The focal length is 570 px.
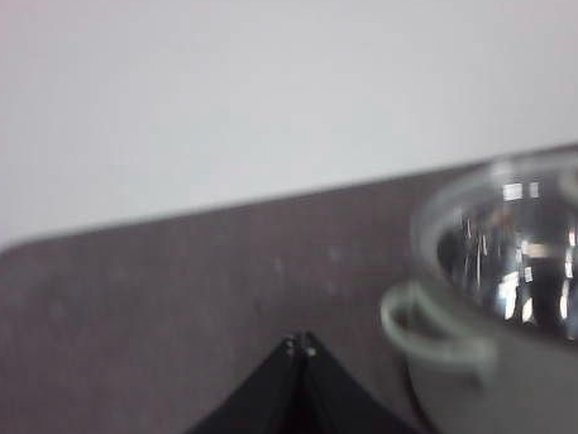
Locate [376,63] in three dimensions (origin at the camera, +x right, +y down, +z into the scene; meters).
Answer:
(0.117, -0.206, 0.778)

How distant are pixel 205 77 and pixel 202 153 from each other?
103 millimetres

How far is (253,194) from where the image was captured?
829 millimetres

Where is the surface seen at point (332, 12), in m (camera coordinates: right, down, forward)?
(0.055, -0.261, 0.741)

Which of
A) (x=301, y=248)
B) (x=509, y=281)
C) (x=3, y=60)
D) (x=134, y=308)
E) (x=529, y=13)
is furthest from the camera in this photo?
(x=529, y=13)

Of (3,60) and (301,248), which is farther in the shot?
(3,60)

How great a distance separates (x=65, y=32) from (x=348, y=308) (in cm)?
48.2

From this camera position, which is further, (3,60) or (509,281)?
(3,60)

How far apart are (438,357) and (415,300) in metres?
0.056

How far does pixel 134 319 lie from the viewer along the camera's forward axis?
0.582 metres

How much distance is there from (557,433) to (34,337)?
1.603ft

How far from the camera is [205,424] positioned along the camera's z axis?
0.090 meters

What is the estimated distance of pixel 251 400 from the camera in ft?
0.316

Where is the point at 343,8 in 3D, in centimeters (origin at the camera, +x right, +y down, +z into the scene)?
(6.9, -26.6, 74.2)

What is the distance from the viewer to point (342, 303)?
557mm

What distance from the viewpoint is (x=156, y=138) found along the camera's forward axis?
78.0 cm

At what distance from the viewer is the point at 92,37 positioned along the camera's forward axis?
28.32 inches

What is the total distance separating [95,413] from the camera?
463 mm

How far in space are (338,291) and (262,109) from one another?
31.4 centimetres

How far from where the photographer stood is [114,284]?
655 millimetres

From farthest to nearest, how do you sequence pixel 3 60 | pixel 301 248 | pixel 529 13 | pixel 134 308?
pixel 529 13
pixel 3 60
pixel 301 248
pixel 134 308

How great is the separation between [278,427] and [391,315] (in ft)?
0.789

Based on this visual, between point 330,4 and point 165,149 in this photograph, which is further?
point 165,149
